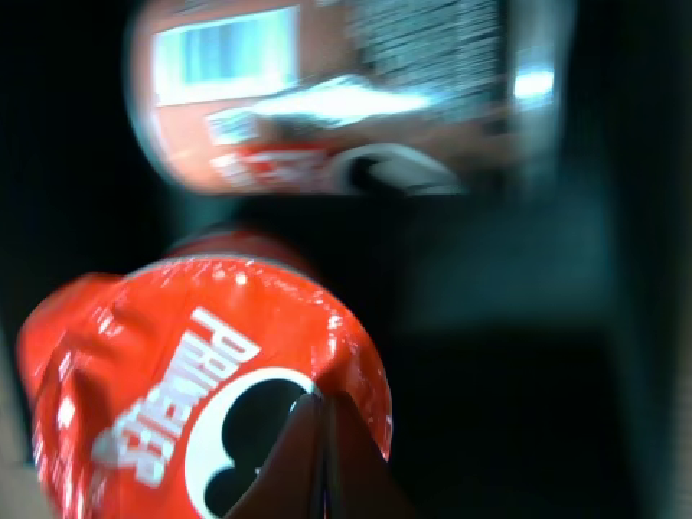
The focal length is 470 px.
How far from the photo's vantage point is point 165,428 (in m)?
0.10

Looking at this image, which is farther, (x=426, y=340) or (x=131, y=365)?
(x=426, y=340)

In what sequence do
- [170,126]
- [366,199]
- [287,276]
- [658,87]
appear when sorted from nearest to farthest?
[287,276] < [170,126] < [658,87] < [366,199]

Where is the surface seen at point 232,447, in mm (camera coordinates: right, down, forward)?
(-24, 40, 98)

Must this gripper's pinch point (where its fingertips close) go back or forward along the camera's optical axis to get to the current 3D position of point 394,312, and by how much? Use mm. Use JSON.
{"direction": "forward", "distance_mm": 89}

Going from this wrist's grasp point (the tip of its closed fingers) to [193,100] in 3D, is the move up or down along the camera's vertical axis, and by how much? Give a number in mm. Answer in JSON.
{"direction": "up", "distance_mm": 75}

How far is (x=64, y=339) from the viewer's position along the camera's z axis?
0.331ft

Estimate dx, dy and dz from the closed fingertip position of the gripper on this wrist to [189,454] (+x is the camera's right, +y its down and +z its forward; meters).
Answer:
(-0.028, 0.008, 0.004)

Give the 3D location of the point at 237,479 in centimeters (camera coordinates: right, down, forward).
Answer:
(-2.3, 4.7, 9.8)

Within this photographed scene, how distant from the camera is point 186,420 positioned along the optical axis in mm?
100

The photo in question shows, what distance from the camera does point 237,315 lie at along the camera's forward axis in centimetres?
10.0

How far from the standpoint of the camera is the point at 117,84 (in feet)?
0.64

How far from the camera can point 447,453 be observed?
0.19 m

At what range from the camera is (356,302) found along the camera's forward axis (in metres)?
0.19

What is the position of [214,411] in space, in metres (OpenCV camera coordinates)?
(-0.029, 0.033, 0.100)

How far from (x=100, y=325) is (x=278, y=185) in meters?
0.06

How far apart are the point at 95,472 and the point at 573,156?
0.16 meters

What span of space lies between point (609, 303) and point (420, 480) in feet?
0.33

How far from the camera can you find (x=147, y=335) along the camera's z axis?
0.10 metres

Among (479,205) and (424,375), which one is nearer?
(479,205)

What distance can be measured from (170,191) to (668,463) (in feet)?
0.71

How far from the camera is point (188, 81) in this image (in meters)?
0.11

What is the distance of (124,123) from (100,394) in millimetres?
139

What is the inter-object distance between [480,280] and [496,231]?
0.061 feet

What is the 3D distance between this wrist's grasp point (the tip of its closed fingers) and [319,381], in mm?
9

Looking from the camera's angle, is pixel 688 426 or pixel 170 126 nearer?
pixel 170 126

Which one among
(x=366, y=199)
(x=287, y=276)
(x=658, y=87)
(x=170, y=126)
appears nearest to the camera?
(x=287, y=276)
